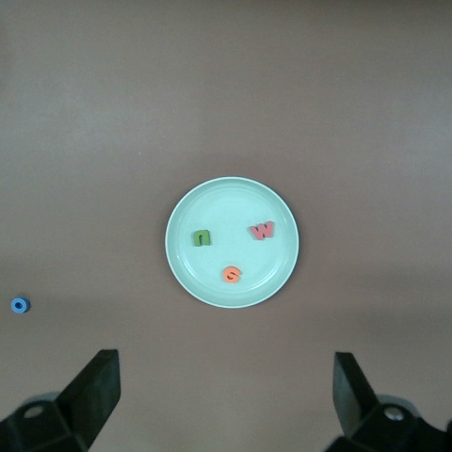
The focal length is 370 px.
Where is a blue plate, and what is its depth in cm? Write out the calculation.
Pixel: (231, 221)
Edge pixels: (166, 242), (298, 242)
Size in pixels = 298 - 166 = 132 px
Actual size: about 19.7 cm
Depth = focal length * actual size / size in pixels = 370 * 19.7 / 132 = 55.2 cm
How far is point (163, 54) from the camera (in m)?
0.532
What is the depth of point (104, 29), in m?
0.528
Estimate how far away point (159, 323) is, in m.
0.583
